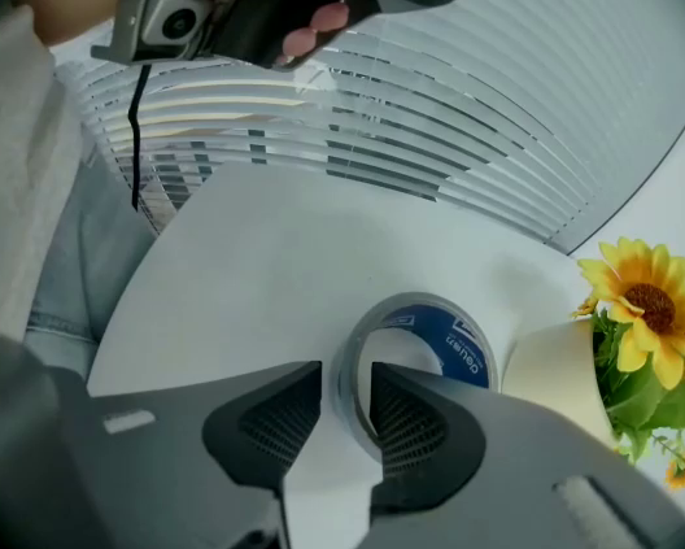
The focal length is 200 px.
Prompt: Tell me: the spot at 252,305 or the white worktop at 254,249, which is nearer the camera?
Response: The spot at 252,305.

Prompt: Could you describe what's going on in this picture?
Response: A gripper's two dark jaws reach over a white table, with one of them over the opening of a roll of tape. A pot of yellow flowers stands to the right, and slatted blinds hang behind the table. Part of a person in jeans shows at the left, and a hand is holding a device at the top.

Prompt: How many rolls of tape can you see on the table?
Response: There is one roll of tape on the table.

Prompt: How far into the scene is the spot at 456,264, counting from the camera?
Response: 7.8 in.

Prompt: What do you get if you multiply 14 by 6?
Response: Multiplying 14 by 6 gives 84.

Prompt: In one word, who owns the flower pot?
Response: Unknown

